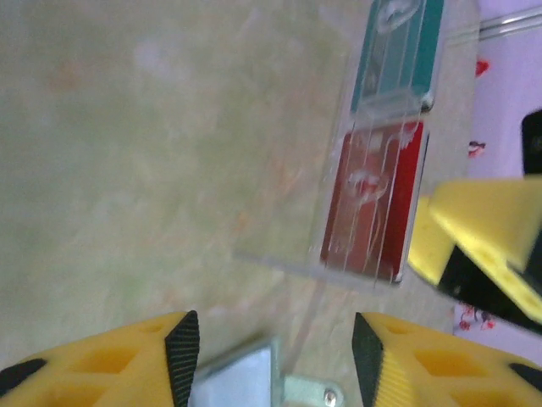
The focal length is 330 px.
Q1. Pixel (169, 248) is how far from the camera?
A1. 18.2 centimeters

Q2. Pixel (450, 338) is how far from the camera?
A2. 7.2 centimeters

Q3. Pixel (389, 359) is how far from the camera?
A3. 6.8 centimeters

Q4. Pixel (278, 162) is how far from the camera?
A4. 24.1 centimeters

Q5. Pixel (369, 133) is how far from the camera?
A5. 18.7 centimeters

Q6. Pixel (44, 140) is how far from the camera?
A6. 13.6 centimeters

